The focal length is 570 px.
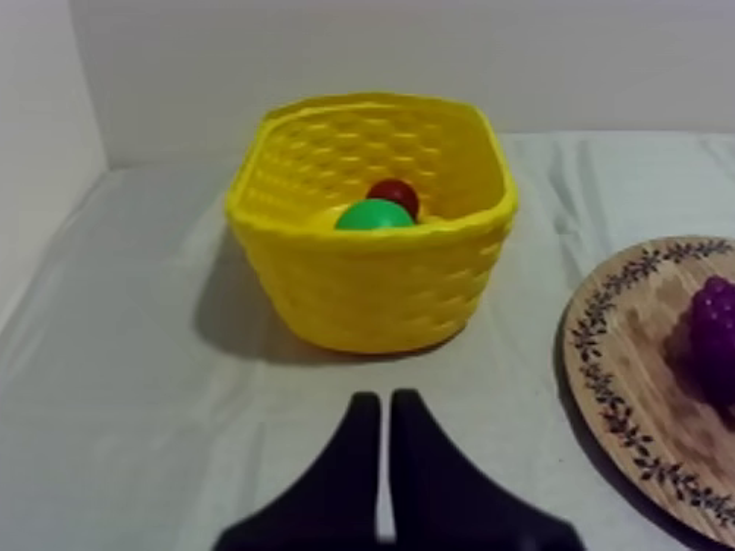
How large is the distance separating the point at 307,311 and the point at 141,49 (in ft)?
1.56

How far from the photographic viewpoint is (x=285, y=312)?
400mm

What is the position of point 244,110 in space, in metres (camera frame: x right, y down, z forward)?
(-0.156, -0.209, 0.686)

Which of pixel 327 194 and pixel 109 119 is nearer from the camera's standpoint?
pixel 327 194

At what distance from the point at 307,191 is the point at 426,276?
0.21 m

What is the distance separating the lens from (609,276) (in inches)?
16.30

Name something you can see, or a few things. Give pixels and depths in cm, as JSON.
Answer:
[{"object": "basket", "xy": [370, 279], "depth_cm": 35.4}, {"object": "grapes", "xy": [734, 340], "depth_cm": 29.9}]

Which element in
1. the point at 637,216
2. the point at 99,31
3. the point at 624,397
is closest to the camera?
the point at 624,397

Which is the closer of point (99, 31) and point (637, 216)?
point (637, 216)

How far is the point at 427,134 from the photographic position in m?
0.51

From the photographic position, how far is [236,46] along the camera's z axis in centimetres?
63.9

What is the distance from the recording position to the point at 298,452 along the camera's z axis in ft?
1.10

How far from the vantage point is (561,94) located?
2.151ft

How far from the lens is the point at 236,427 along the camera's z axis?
35.7 centimetres

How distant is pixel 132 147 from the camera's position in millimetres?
715

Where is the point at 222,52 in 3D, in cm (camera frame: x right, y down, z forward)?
(-17.9, -27.5, 64.4)

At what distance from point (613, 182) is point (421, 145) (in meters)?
0.21

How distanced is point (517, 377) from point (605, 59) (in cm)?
46.7
